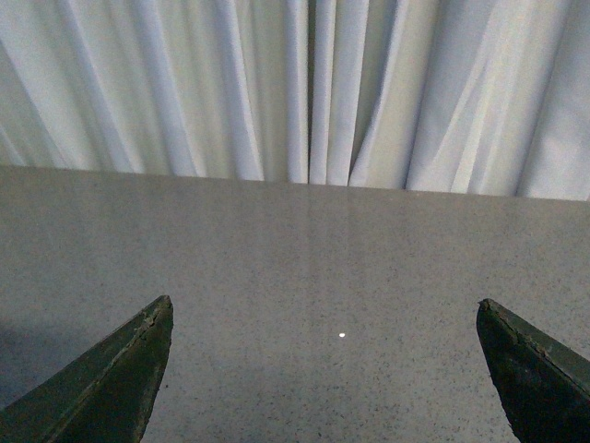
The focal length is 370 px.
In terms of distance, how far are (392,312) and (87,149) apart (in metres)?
0.707

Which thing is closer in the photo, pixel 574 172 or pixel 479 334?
pixel 479 334

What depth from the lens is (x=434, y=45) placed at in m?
0.522

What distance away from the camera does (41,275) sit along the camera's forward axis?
0.489 metres

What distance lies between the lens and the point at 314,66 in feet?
1.874

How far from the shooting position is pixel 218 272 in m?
0.488

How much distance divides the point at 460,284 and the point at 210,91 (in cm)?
51.5

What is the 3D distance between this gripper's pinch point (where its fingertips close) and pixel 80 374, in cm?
5.8

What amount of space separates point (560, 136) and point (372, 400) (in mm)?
502

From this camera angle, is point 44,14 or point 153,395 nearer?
point 153,395

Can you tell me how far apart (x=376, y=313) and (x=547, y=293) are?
0.213 meters

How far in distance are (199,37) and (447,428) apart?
638 millimetres

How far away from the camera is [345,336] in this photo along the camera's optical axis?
0.395 m

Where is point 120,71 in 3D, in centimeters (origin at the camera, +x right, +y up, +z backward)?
(-31.8, 28.0, -66.1)

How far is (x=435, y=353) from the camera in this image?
14.64 inches

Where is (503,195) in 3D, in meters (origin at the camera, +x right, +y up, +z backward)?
(0.376, 0.055, -0.657)

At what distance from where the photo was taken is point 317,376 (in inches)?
13.94

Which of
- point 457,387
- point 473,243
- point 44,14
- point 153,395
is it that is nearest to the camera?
point 153,395

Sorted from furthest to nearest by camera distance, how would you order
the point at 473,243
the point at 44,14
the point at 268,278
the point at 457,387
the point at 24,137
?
the point at 24,137 → the point at 44,14 → the point at 473,243 → the point at 268,278 → the point at 457,387

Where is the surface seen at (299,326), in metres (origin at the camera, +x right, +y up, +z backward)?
(0.004, -0.111, -0.408)

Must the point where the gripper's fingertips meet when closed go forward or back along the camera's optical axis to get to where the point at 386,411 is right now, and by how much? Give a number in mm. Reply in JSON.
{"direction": "forward", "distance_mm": 222}

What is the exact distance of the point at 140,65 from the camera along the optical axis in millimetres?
645

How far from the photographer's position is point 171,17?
586mm

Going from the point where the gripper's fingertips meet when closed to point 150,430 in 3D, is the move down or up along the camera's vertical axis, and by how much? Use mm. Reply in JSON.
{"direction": "down", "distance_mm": 153}

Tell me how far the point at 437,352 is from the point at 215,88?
0.545 m

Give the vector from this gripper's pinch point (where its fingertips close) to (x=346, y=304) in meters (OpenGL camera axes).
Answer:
(0.053, -0.070, -0.335)
